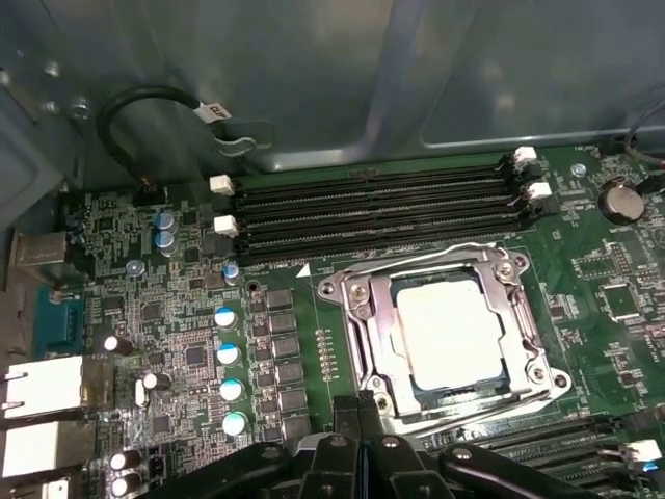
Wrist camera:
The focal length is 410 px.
<question>the camera and the green motherboard @ <156, 312> more than 30 centimetres apart? (yes/no)</question>
<answer>no</answer>
<question>Please verify whether the lens is less than 12 centimetres from the cpu cover @ <358, 312>. (yes/no)</question>
<answer>no</answer>
<question>For this image, determine the depth of the surface at <381, 319>. I need it in cm.</question>
<answer>17.5 centimetres.</answer>
<question>When you look at this photo, can you tell me which of the two, the surface at <532, 138> or the surface at <249, 257>, is positioned farther away from the camera that took it?</question>
<answer>The surface at <532, 138> sits farther back.</answer>
<question>Compare the depth of the surface at <142, 168> and the surface at <75, 147>; which is closer to the camera?</question>
<answer>The surface at <75, 147>, I think.</answer>
<question>What's the distance from my viewpoint to the surface at <581, 408>? I need it in cm.</question>
<answer>Maybe 17.6 centimetres.</answer>
